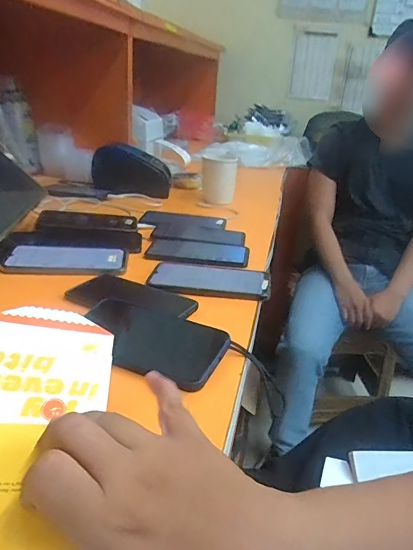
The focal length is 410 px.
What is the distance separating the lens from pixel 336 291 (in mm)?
1213

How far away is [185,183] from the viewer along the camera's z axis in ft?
3.794

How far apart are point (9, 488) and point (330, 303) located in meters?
1.077

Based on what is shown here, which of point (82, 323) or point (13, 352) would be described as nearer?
point (13, 352)

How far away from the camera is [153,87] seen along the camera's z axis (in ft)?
6.127

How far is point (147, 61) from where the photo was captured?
5.793 feet

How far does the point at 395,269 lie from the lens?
1245 mm

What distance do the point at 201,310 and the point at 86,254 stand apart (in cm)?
22.4

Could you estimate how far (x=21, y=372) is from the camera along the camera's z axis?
1.040 ft

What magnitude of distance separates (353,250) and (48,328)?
3.596ft

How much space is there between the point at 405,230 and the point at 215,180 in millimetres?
661

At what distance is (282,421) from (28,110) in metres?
1.071

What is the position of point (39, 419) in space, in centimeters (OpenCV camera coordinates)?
(-12.1, 10.5, 29.9)

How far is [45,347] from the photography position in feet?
1.100

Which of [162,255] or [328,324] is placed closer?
[162,255]

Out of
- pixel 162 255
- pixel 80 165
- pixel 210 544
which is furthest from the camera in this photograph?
pixel 80 165

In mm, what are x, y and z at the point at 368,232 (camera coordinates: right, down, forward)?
(504, -131, 1266)

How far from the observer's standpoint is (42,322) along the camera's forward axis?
350 millimetres

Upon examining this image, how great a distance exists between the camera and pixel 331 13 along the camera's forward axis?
2.007 meters

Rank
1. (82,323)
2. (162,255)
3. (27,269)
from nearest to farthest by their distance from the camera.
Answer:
(82,323) < (27,269) < (162,255)

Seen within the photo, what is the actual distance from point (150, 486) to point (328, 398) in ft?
4.428

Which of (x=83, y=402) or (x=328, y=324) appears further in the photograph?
(x=328, y=324)

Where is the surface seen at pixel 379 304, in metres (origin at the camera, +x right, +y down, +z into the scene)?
(0.511, 0.087, 1.187)
